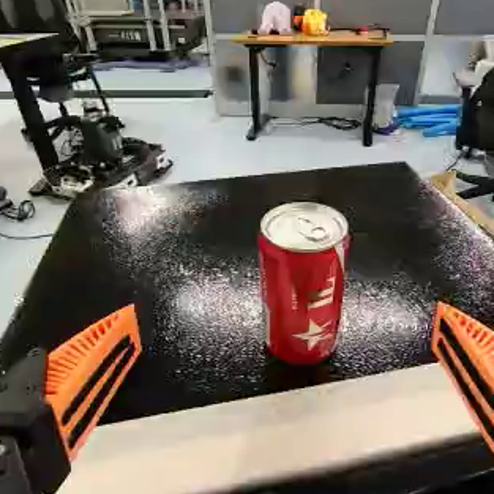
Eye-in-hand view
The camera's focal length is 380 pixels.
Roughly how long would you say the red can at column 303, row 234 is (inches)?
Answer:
Around 4 in long.
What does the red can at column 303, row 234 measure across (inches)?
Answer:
Approximately 2 in.
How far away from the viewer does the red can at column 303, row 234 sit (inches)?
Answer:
The depth is 9 in.
